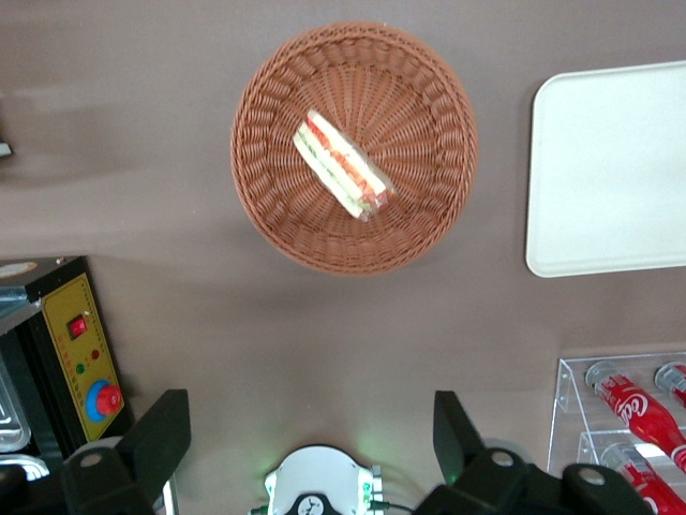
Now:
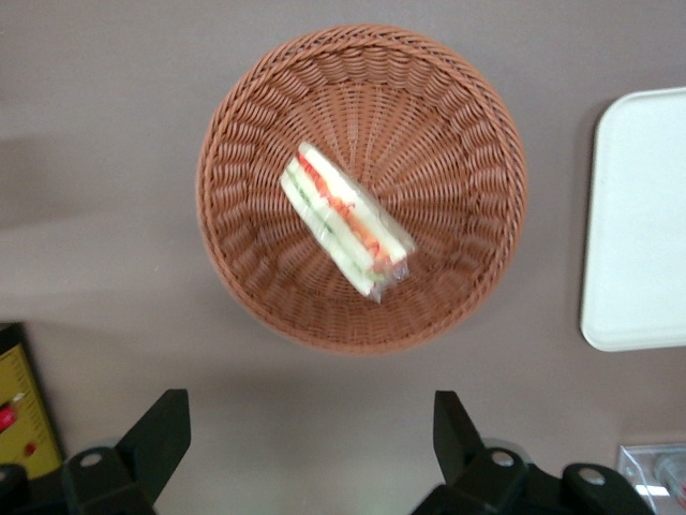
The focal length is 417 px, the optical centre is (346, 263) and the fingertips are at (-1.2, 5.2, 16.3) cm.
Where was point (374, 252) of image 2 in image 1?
[363, 187]
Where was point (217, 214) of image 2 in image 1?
[245, 164]
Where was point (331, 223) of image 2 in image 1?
[332, 169]
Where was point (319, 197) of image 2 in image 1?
[323, 150]
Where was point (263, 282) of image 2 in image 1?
[279, 219]
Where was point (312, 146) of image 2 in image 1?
[317, 113]
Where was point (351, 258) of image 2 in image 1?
[346, 192]
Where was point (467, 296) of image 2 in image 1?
[434, 229]
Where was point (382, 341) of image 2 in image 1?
[370, 264]
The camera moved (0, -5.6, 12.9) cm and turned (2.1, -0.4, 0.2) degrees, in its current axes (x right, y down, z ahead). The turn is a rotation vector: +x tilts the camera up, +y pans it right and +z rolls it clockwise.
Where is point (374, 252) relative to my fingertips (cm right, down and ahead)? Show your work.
Match in image 1: (363, 187)
Lens distortion: small
Corrected for the turn = (363, 187) rotated by (-2.1, 0.4, -0.2) degrees = (366, 203)
Disparity in y = 203 - 252 = -49 px
Pixels from centre = 203 - 263 = -60 px
Depth = (focal length * move down - pixels from centre * move ahead) / disparity = (417 * (-5.6) - (-60) * 12.9) / (-49) = (-2335.2 - (-774)) / (-49) = -1561.2 / (-49) = 31.9 cm
Right of the camera = (x - centre x) * depth / focal length = (374 - 346) * 31.9 / 417 = 2.1 cm
Down from the camera = (y - centre y) * depth / focal length = (252 - 263) * 31.9 / 417 = -0.8 cm
Offset = (right, down, depth) - fingertips = (2.1, -0.8, 31.9) - (-1.2, 5.2, 16.3) = (3.3, -6.0, 15.6) cm
Between the fingers? no
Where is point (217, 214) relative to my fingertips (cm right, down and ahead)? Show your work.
Match in image 1: (245, 164)
Lens distortion: small
Corrected for the turn = (245, 164) rotated by (-2.1, 0.4, -0.2) degrees = (249, 181)
Disparity in y = 181 - 214 = -33 px
Pixels from centre = 181 - 263 = -82 px
Depth = (focal length * move down - pixels from centre * move ahead) / disparity = (417 * (-5.6) - (-82) * 12.9) / (-33) = (-2335.2 - (-1057.8)) / (-33) = -1277.4 / (-33) = 38.7 cm
Right of the camera = (x - centre x) * depth / focal length = (217 - 346) * 38.7 / 417 = -12.0 cm
Down from the camera = (y - centre y) * depth / focal length = (214 - 263) * 38.7 / 417 = -4.5 cm
Offset = (right, down, depth) - fingertips = (-12.0, -4.5, 38.7) - (-1.2, 5.2, 16.3) = (-10.8, -9.7, 22.4) cm
Between the fingers? no
